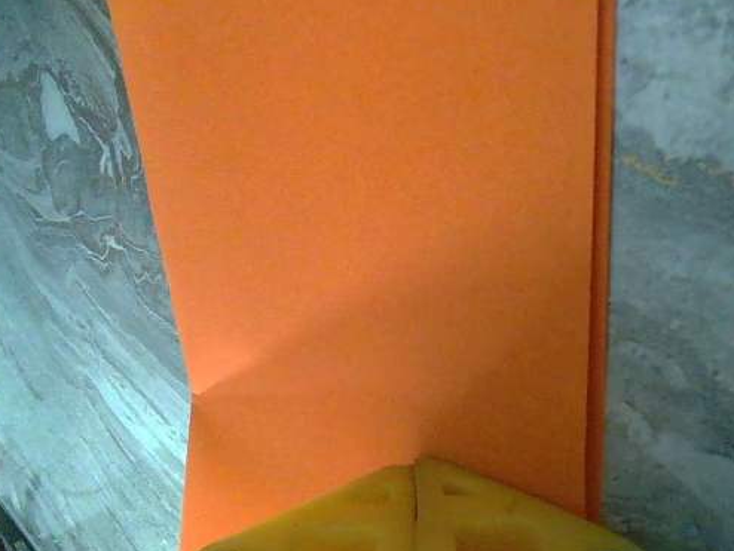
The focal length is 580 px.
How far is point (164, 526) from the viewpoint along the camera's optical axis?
0.657ft

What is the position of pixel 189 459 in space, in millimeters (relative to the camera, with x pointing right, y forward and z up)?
(-41, 139, -43)

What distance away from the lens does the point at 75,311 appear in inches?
7.72

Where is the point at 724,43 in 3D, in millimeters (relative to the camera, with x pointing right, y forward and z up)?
(31, 47, 20)

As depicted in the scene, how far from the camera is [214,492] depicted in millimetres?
134

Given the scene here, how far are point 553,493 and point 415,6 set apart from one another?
2.49 inches

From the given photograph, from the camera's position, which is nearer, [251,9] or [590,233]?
[590,233]

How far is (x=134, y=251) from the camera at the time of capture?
14.8 cm

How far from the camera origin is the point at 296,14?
81 mm

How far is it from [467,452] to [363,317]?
0.025 metres

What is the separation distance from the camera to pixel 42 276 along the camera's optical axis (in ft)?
0.688

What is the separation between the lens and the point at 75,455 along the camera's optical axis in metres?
0.258

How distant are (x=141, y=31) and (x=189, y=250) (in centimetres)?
4.1

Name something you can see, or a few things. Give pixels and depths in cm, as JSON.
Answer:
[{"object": "paper", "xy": [379, 183], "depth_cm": 7.9}]

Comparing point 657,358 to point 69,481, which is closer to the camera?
point 657,358

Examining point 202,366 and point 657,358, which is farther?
point 202,366

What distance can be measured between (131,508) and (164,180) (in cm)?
15.6

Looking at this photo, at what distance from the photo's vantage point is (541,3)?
57 millimetres
